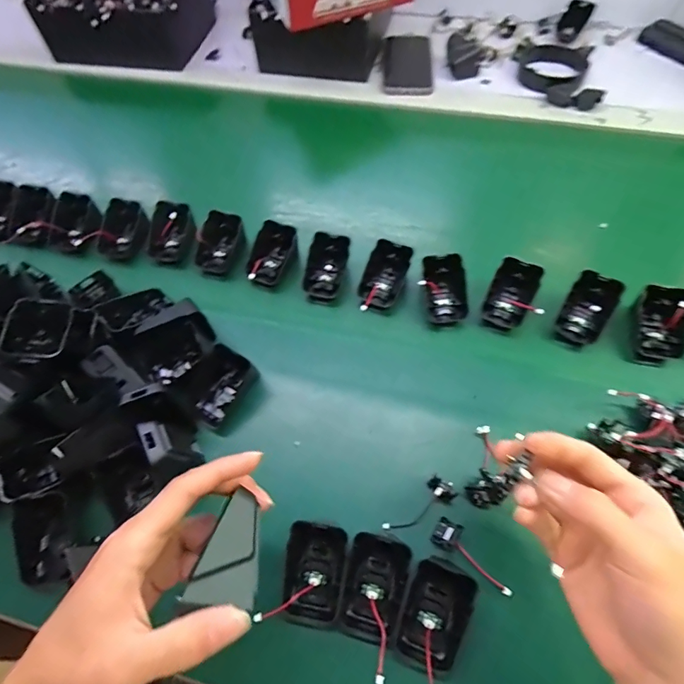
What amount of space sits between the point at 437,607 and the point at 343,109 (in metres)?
0.754

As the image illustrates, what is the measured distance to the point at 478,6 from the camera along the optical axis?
30.14 inches

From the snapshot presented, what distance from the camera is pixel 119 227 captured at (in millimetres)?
490

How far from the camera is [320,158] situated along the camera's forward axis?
2.658 feet

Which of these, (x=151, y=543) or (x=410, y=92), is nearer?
(x=151, y=543)

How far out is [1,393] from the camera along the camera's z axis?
0.330 metres

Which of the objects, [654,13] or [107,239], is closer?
[107,239]

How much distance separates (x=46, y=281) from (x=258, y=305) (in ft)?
0.799

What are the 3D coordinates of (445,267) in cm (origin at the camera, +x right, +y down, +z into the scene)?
(10.7, -7.7, 43.4)

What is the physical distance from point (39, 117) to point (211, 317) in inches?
30.58

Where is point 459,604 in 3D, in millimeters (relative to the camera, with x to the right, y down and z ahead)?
(87, 195, 313)

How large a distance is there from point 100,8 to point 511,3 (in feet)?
2.251

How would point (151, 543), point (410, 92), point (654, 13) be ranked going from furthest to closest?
1. point (654, 13)
2. point (410, 92)
3. point (151, 543)

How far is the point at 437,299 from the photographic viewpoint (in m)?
0.437

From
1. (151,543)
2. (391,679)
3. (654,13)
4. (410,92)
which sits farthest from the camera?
(654,13)

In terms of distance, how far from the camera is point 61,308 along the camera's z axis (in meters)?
0.385

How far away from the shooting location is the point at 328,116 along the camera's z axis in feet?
2.458

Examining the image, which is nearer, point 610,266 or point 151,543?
point 151,543

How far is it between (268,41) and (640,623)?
75.7 cm

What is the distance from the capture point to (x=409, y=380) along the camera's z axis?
15.80 inches

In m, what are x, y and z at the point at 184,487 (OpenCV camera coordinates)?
(-0.088, 0.081, 0.235)

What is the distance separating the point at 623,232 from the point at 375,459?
0.779 m

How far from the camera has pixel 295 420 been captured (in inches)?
15.22
